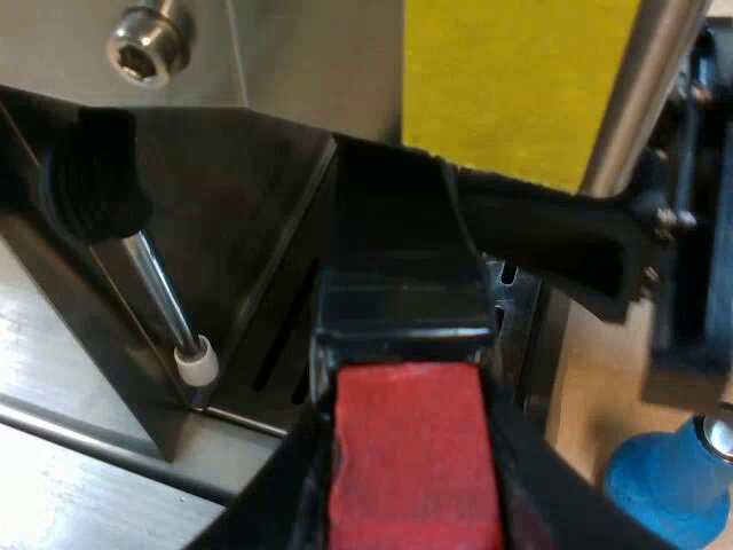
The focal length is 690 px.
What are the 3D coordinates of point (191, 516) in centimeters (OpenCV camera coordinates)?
(-6.4, 7.8, 24.2)

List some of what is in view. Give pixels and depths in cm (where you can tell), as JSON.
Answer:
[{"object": "pale beige tabletop", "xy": [582, 394], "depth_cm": 32.8}, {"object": "handle", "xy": [401, 311]}, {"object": "machine", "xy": [299, 70], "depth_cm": 9.7}]

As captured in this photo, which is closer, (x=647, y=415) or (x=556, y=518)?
(x=556, y=518)

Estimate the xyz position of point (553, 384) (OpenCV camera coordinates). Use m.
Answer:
(0.070, 0.036, 0.274)

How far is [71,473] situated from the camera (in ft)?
0.822

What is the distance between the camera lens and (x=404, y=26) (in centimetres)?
8.5

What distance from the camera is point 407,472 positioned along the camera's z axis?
8.9 cm

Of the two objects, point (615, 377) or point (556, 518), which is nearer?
point (556, 518)

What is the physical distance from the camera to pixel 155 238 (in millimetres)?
197

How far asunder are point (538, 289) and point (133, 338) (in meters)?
0.165

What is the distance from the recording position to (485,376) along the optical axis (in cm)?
10.3

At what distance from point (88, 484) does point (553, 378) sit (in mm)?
177

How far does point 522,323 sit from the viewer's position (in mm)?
283

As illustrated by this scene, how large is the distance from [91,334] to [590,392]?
0.228 m

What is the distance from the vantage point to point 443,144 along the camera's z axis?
98mm

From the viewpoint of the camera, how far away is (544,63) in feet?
0.272

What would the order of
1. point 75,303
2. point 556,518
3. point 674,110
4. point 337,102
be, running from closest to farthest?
point 556,518 → point 337,102 → point 674,110 → point 75,303

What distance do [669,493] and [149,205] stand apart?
0.220m
